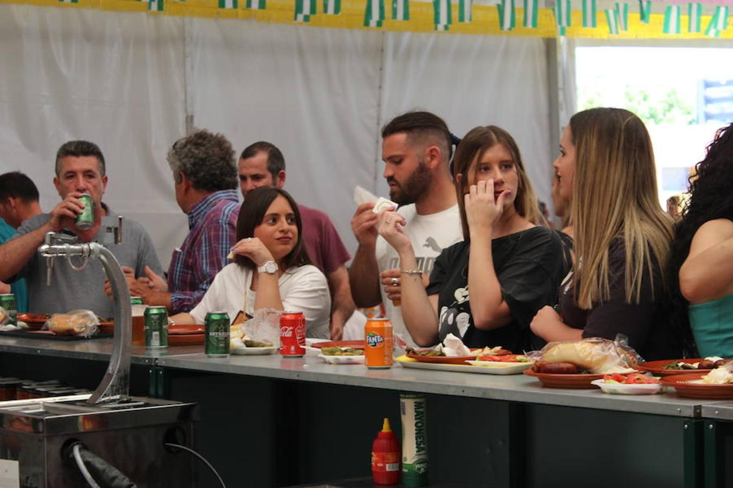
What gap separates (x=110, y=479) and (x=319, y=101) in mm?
8921

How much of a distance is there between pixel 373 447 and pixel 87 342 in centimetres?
248

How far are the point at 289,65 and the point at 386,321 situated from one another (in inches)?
309

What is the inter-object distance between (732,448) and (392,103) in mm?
9930

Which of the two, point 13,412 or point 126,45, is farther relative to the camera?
point 126,45

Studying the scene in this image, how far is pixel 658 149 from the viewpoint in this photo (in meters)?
14.5

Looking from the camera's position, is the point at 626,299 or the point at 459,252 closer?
the point at 626,299

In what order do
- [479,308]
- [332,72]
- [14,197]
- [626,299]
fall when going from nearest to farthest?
[626,299] → [479,308] → [14,197] → [332,72]

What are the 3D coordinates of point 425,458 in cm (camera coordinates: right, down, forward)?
(15, 53, 501)

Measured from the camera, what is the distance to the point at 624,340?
4.68m

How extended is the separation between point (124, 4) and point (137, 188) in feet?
3.70

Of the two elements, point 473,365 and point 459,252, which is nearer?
point 473,365

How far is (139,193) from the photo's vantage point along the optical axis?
12.1 meters

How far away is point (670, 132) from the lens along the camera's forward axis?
47.4ft

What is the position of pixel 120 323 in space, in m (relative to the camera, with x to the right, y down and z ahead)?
(-0.64, 0.21, 5.21)

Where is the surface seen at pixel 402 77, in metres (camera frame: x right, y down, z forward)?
(0.25, -1.13, 13.64)

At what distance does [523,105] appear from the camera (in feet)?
46.9

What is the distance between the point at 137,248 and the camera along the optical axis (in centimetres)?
951

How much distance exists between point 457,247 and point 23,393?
5.42 ft

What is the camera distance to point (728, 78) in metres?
14.6

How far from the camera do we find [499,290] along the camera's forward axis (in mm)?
5824

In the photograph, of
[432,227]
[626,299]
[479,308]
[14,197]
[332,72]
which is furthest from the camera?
[332,72]

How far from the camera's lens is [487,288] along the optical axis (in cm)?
580
